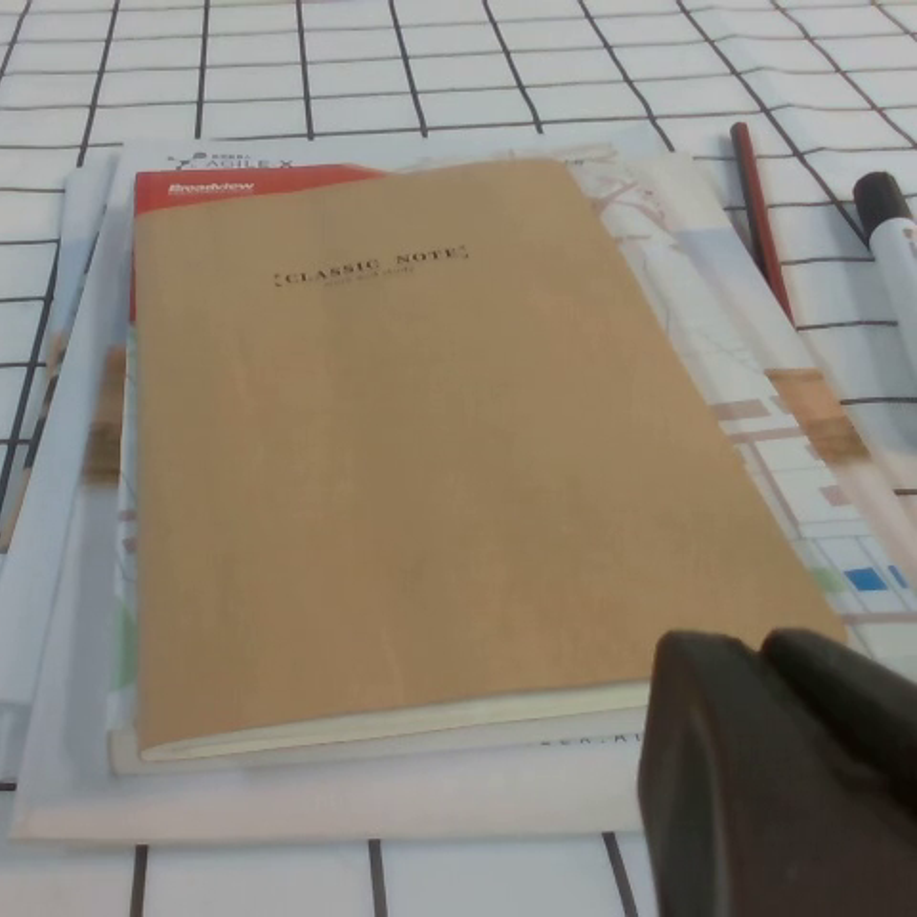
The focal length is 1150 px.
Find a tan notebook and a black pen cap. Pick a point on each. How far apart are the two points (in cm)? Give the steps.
Tan notebook: pixel (444, 482), depth: about 26.8 cm
Black pen cap: pixel (881, 201), depth: about 40.5 cm
Difference across the image: about 19.4 cm
Depth difference = 40.5 - 26.8 = 13.7 cm
Distance = sqrt(difference across the image^2 + depth difference^2) = sqrt(19.4^2 + 13.7^2) = 23.7 cm
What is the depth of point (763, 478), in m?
0.283
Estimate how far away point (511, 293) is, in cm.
32.5
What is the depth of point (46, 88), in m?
0.539
